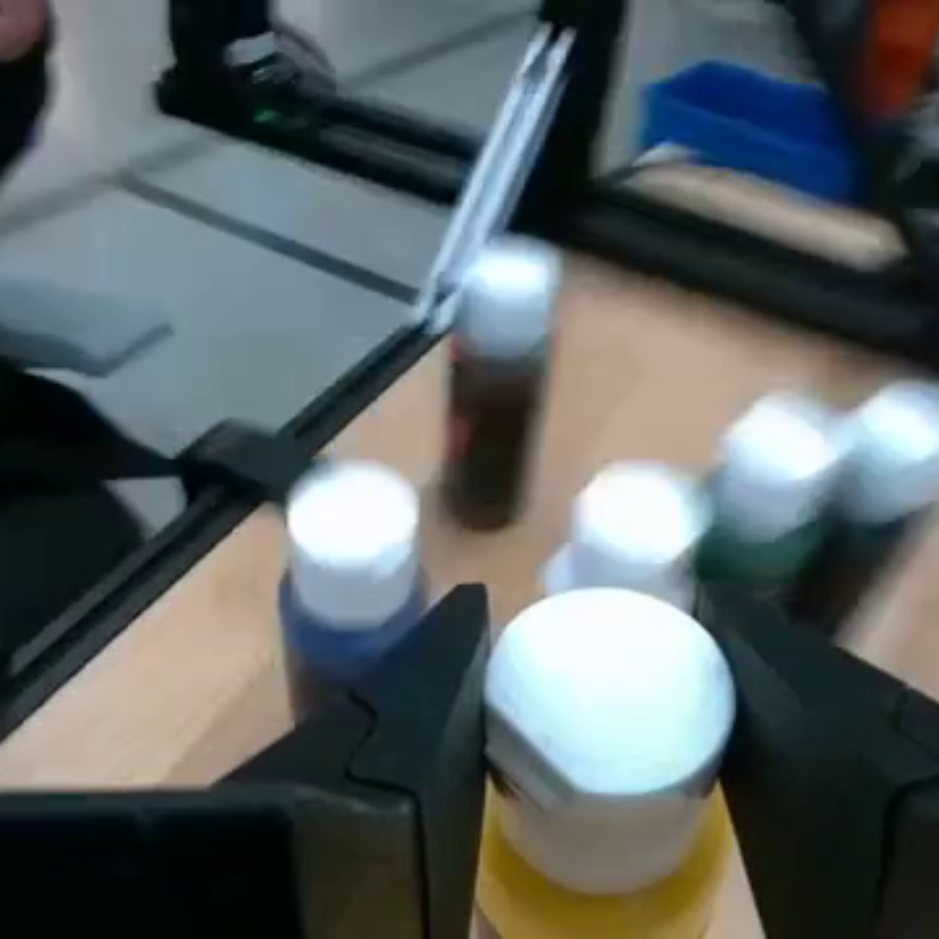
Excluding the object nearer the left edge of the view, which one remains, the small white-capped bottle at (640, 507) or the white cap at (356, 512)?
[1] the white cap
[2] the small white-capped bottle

2

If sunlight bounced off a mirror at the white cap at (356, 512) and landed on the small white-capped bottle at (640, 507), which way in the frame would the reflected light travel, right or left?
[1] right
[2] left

1

